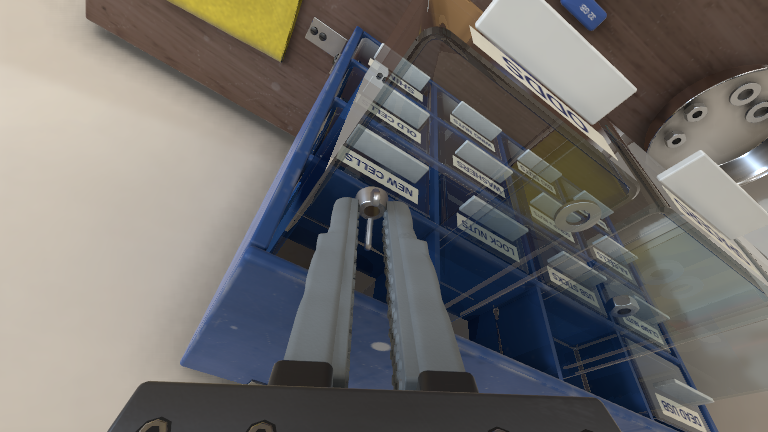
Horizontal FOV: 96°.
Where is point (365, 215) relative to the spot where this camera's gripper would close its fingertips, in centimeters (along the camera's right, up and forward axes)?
(-0.3, 0.0, -0.3)

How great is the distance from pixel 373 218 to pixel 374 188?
1.5cm

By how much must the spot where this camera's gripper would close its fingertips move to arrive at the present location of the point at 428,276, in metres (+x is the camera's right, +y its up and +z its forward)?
(0.020, -0.020, -0.058)

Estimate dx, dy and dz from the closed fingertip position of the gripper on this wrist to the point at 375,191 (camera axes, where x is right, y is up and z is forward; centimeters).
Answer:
(0.3, 1.0, -2.3)

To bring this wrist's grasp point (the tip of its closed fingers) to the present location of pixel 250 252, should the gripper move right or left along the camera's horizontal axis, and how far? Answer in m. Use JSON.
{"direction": "left", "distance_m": 0.049}

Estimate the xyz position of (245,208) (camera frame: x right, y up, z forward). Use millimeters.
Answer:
(-148, 8, 368)

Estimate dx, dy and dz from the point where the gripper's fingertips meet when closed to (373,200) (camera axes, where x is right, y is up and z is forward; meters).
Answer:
(0.002, 0.006, -0.024)

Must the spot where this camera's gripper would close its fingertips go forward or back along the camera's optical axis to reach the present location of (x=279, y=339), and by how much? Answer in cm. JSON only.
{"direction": "forward", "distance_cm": 2.4}

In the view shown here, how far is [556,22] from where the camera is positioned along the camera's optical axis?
0.101 metres

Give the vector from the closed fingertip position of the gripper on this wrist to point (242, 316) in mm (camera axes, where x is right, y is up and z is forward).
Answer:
(-66, -52, 9)

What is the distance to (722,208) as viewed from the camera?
0.142 metres

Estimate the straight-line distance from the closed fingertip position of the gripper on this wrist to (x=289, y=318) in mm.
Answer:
67

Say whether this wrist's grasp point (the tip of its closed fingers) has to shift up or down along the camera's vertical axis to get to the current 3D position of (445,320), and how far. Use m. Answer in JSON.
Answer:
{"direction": "down", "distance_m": 0.028}

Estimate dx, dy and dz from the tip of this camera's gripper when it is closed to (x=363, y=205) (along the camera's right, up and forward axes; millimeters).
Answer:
(-3, 4, -8)

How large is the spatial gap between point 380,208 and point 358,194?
13mm

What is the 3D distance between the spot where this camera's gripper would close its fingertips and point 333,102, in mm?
119

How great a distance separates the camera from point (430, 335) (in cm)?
8.6

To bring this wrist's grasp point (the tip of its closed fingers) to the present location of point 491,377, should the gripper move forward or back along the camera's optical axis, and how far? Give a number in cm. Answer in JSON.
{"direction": "forward", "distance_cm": 3.2}

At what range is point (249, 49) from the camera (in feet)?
1.244
